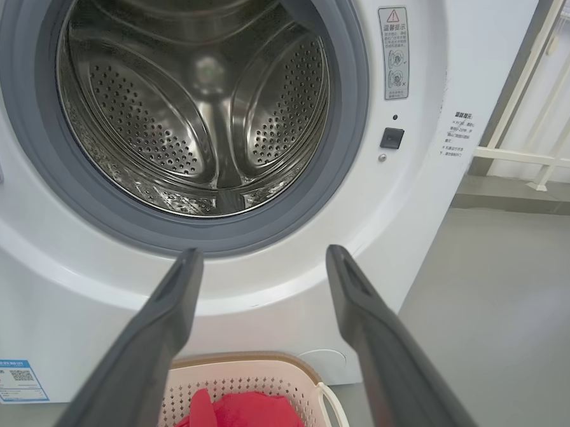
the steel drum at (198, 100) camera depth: 0.613 meters
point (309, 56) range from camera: 0.589 meters
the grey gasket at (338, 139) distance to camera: 0.327 meters
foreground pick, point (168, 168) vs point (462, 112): point (462, 112)
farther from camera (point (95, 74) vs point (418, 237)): point (95, 74)
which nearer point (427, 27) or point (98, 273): point (427, 27)
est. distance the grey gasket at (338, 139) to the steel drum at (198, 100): 0.393 meters
